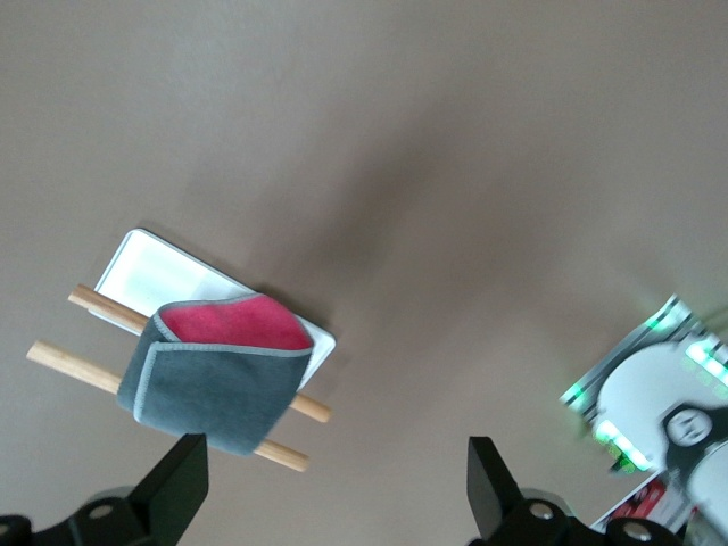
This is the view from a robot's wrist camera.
Estimate the real-world distance between pixel (560,206) and pixel (603,469). No need to be exact.
=> ~0.44 m
distance camera pixel (560,206)
No need to be exact.
=> Somewhere near 0.48 m.
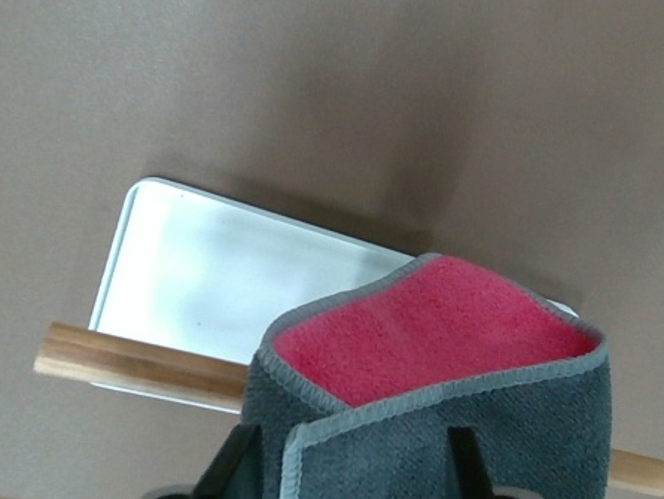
Estimate the real-world distance between pixel (26,102) and pixel (648,426). No need to be exact.
=> ~0.39 m
distance camera pixel (219,201)
No need to be exact.
=> Somewhere near 0.27 m.
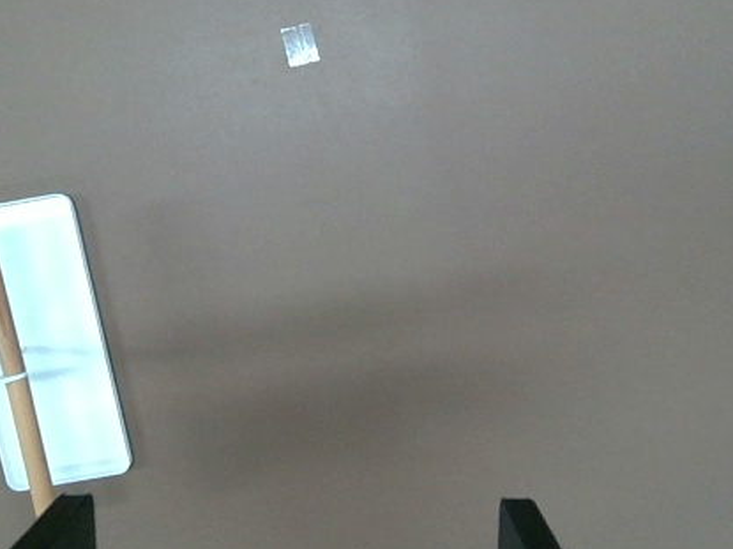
Estimate the real-world distance between pixel (181,316) and pixel (516,509). No need to be exact.
=> ~0.46 m
distance camera pixel (516,509)
No need to be exact.
=> Somewhere near 0.15 m.
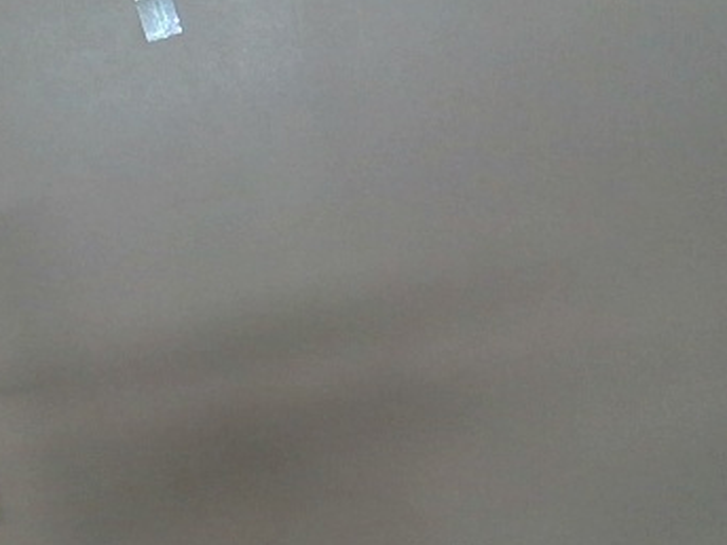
Estimate the real-world distance between pixel (497,533) and pixel (168,74). No need to be exact.
=> ~0.41 m
distance camera pixel (22,347)
No need to be exact.
=> Somewhere near 0.55 m.
